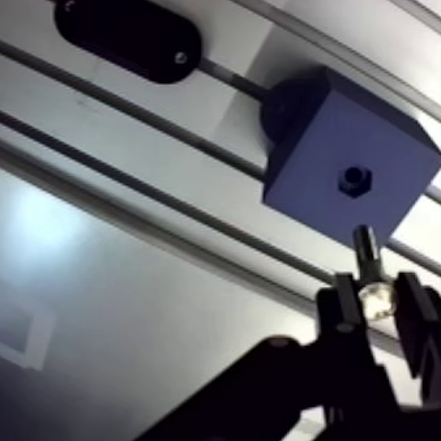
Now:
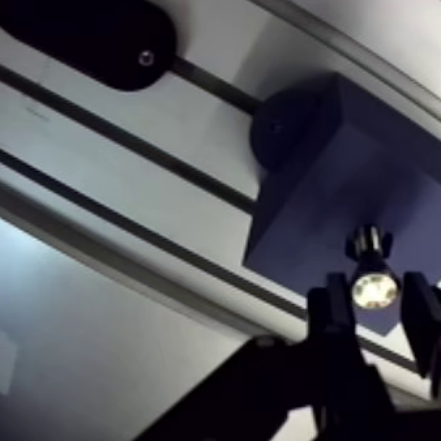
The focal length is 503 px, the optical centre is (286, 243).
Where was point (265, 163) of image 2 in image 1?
[272, 137]
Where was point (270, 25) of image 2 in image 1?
[273, 31]
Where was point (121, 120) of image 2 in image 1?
[158, 109]
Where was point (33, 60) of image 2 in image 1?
[84, 62]
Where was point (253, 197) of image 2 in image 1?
[263, 167]
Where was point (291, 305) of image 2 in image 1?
[302, 263]
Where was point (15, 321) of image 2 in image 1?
[55, 292]
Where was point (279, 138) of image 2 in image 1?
[284, 117]
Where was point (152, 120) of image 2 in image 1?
[182, 108]
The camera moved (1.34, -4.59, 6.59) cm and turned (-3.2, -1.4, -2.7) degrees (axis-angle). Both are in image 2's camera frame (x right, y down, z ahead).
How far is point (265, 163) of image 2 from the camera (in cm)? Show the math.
In image 1: (272, 137)
Lens distortion: small
With the camera's turn undone = (272, 137) rotated by (3.2, 1.4, 2.7) degrees = (290, 107)
Disparity in y = 107 - 163 = -56 px
Pixels from centre = 107 - 243 = -136 px
Depth = (focal length * move down - pixels from centre * move ahead) / disparity = (503 * (-4.59) - (-136) * 6.59) / (-56) = (-2308.77 - (-896.24)) / (-56) = -1412.53 / (-56) = 25.2 cm
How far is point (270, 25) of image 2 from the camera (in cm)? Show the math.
In image 1: (273, 31)
Lens distortion: too large to triangulate
Estimated depth ~ 21.6 cm
